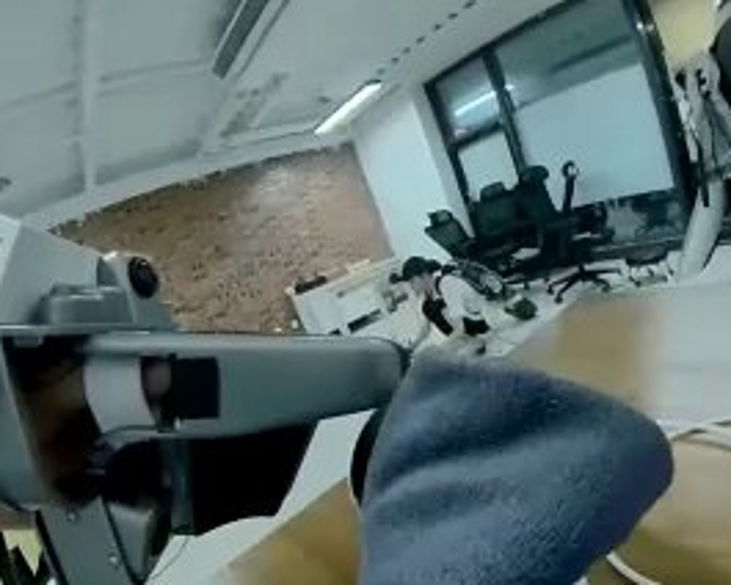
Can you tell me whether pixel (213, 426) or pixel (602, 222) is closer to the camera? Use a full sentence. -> Comparing pixel (213, 426) with pixel (602, 222), the nearer to the camera is pixel (213, 426).
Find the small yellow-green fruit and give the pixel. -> I don't see the small yellow-green fruit anywhere in the frame.
